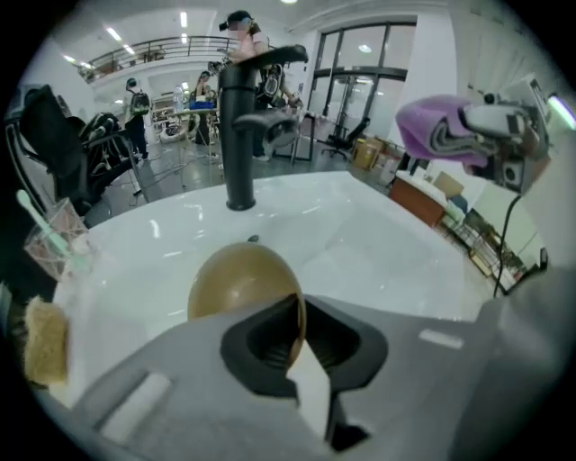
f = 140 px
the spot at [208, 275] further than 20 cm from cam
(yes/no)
No
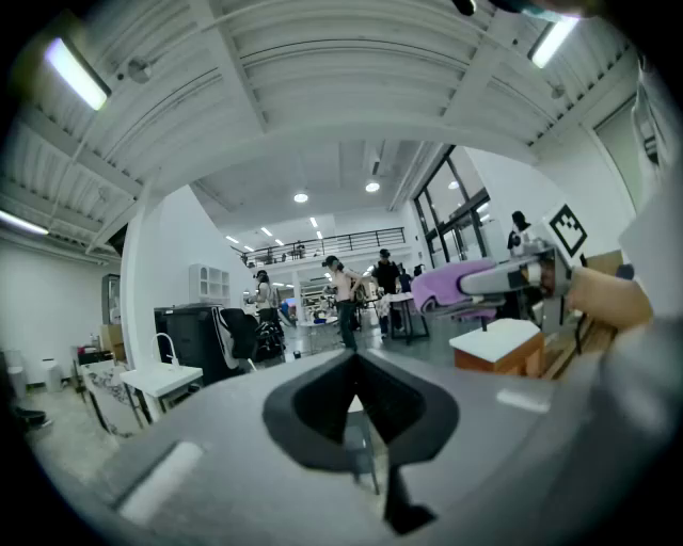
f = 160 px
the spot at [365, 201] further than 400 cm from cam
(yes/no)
Yes
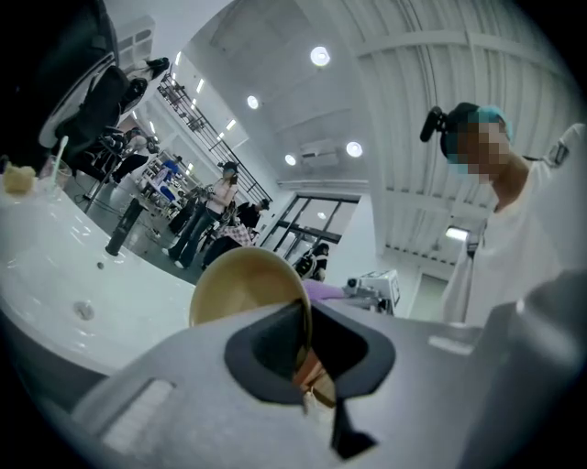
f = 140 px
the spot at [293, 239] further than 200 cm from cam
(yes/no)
Yes
